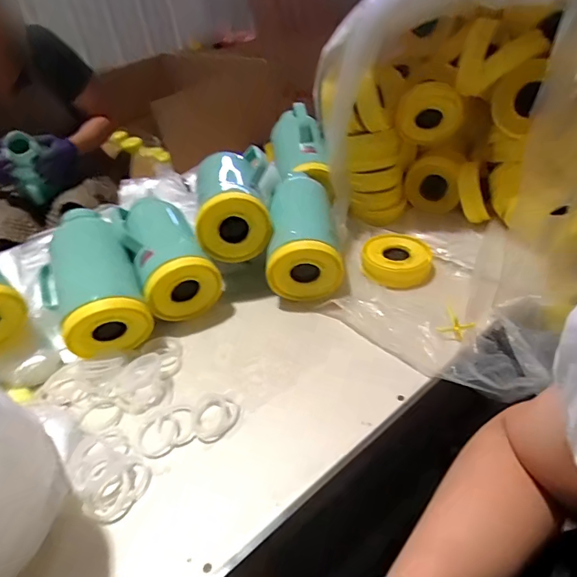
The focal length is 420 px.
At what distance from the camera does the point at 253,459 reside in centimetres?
56.3

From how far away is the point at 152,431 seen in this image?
596 millimetres

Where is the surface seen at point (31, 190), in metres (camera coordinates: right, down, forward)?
(-0.715, -0.271, 1.182)

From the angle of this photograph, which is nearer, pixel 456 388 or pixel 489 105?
pixel 456 388

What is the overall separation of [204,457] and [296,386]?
164 mm

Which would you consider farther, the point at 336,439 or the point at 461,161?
the point at 461,161

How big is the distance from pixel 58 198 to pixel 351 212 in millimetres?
829

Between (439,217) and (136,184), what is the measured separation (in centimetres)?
81.9

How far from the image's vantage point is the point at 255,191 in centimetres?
81.1

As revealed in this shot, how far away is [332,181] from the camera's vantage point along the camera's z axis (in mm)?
1013

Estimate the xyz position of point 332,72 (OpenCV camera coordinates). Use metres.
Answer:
(0.105, -0.519, 1.022)

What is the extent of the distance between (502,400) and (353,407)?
208mm

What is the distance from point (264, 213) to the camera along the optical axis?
0.749 m

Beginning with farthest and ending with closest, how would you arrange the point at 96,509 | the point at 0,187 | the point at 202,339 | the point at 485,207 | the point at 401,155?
the point at 0,187
the point at 401,155
the point at 485,207
the point at 202,339
the point at 96,509

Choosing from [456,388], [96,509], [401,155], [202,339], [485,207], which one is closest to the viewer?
[96,509]

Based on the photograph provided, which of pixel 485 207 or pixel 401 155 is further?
pixel 401 155

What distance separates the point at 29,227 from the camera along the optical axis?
1163 millimetres

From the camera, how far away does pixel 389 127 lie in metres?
1.056

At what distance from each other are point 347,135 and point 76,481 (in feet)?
2.971

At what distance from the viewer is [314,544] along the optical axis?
0.825 metres

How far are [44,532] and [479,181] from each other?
1.064m

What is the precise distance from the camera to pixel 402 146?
1120 millimetres

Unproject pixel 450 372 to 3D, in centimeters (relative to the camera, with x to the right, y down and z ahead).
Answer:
(23.8, 12.3, 62.4)
